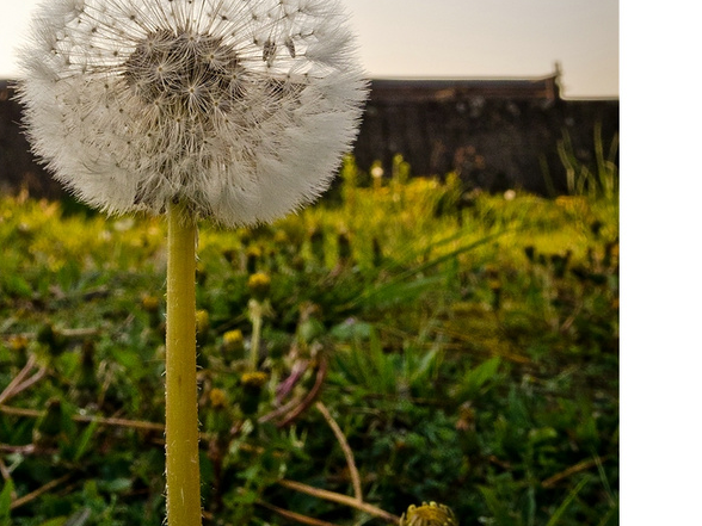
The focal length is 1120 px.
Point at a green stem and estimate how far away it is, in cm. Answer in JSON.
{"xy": [180, 434], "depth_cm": 13.6}
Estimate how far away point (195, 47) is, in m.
0.145
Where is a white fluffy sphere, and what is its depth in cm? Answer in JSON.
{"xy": [192, 70], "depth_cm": 14.4}
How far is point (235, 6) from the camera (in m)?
0.151
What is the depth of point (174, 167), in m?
0.139
